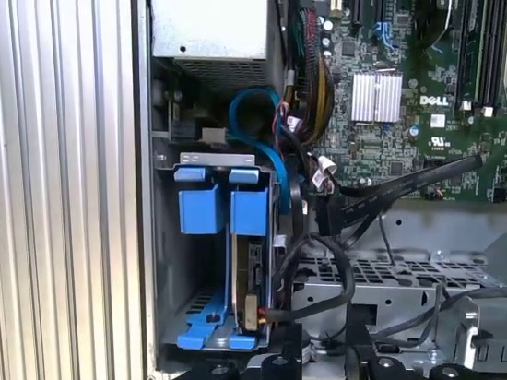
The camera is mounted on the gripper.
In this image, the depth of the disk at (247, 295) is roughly 22.8 centimetres.
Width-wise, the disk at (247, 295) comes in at 1.7 centimetres.
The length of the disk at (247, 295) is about 5.7 centimetres.
